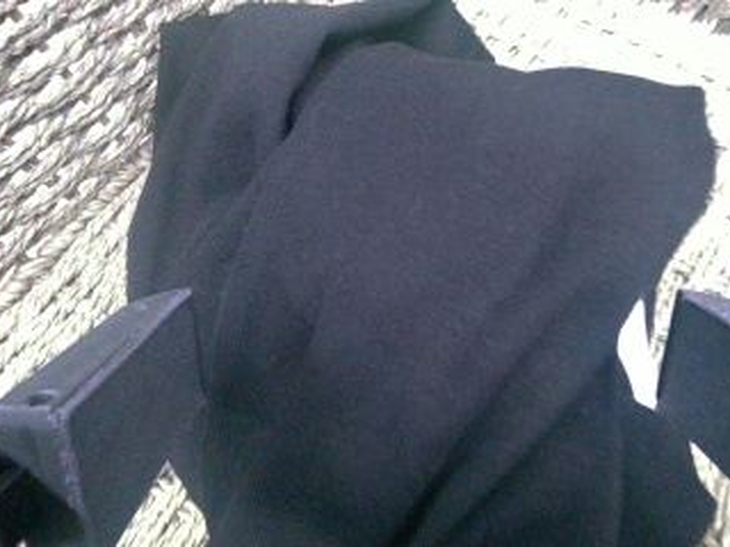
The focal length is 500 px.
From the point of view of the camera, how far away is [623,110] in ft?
0.370

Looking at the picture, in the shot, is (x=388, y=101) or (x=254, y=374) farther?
(x=388, y=101)

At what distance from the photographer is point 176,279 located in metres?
0.134

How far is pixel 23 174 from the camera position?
149mm

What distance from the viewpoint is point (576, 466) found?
0.092 meters

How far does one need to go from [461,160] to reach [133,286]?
3.99 inches

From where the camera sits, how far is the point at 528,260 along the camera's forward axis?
96 millimetres

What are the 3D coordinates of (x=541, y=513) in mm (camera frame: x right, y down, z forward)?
(32, 44, 89)

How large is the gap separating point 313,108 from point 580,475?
0.101 meters

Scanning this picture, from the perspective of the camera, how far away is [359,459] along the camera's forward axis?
89mm

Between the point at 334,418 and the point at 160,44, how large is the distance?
0.136 metres

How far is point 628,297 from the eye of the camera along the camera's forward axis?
0.305 ft

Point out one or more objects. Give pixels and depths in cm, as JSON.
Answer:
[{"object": "black cloth", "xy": [439, 283], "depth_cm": 9.6}]

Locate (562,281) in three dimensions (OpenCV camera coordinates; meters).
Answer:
(0.038, 0.002, 0.094)

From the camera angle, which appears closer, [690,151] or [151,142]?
[690,151]

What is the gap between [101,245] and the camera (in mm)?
173

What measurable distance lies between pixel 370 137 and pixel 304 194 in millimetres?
21
